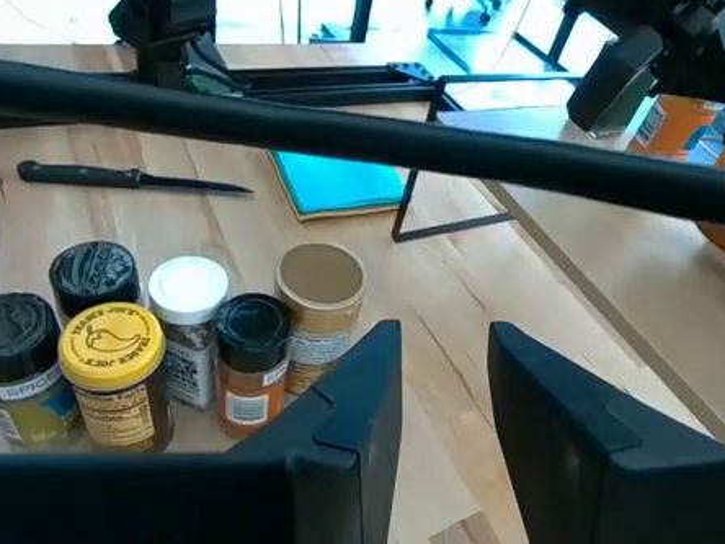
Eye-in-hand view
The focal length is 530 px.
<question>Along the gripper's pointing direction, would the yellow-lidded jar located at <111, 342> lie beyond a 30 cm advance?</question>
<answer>Nope</answer>
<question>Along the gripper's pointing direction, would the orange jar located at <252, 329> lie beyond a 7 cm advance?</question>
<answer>Yep</answer>
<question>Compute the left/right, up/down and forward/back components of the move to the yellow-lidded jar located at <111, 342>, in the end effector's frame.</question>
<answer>You'd move 0.159 m to the left, 0.083 m down and 0.141 m forward.</answer>
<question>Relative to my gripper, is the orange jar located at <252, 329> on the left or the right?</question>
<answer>I'd say left.</answer>
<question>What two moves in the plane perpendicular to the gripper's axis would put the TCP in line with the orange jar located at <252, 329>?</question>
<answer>In the gripper's frame, pointing the fingers straight at the orange jar located at <252, 329> calls for a shift of 0.094 m to the left and 0.091 m down.</answer>
